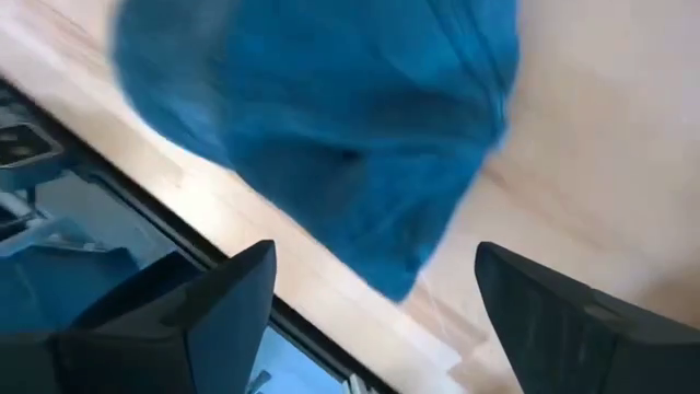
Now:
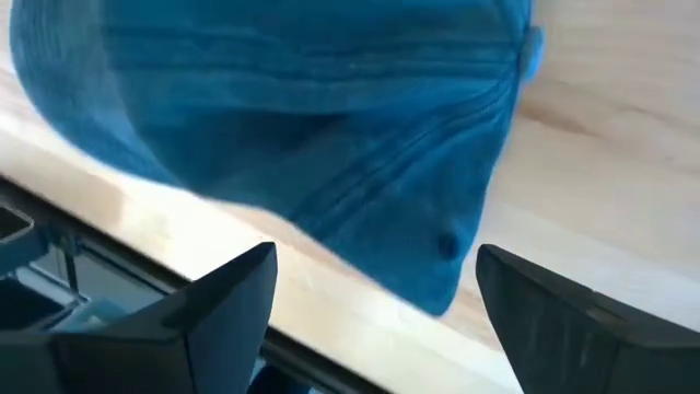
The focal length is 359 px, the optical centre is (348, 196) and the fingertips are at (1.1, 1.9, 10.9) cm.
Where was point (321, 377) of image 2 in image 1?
[276, 316]
